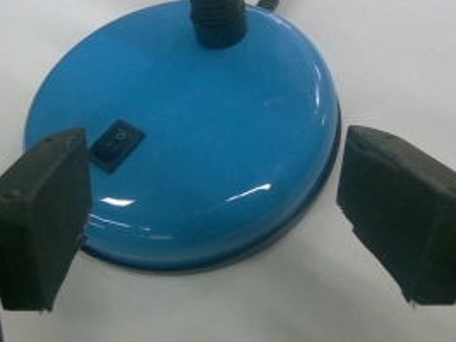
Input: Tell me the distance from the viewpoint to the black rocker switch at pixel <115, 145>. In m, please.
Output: 0.147 m
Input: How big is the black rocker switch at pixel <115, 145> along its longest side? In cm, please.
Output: 2.1 cm
